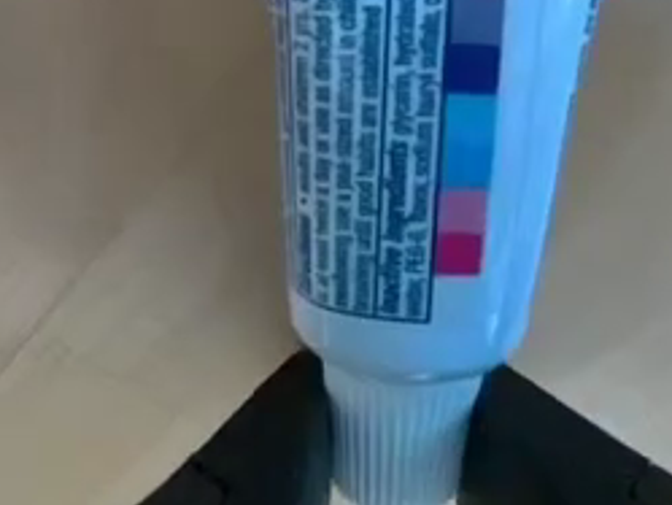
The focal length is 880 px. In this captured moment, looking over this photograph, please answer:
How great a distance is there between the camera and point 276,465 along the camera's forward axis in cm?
7.3

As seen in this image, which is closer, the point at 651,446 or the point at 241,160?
the point at 241,160

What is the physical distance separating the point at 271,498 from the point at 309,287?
0.82 inches

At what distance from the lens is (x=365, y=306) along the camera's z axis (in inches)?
3.14

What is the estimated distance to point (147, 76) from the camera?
3.48 inches

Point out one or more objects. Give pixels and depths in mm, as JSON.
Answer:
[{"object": "toothpaste tube", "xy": [427, 41], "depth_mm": 65}]

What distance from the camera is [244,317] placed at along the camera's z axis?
106 mm

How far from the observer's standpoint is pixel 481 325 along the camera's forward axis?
8.1 centimetres

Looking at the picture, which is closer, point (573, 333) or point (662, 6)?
point (662, 6)

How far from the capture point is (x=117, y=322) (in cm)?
10.6

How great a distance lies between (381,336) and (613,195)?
3.5 centimetres

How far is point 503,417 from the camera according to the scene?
0.086 meters

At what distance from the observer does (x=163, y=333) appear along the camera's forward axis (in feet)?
0.351

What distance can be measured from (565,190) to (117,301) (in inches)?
2.11

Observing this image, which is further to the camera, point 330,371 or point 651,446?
point 651,446

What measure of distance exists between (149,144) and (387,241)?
0.032 metres

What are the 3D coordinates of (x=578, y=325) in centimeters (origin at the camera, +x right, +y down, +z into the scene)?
(3.0, 0.9, 10.9)

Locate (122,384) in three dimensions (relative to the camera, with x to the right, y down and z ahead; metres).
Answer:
(-0.027, 0.017, 0.111)
